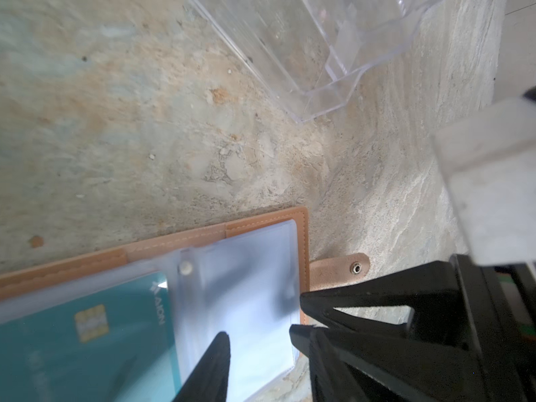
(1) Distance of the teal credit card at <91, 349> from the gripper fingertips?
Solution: 6.6 cm in a straight line.
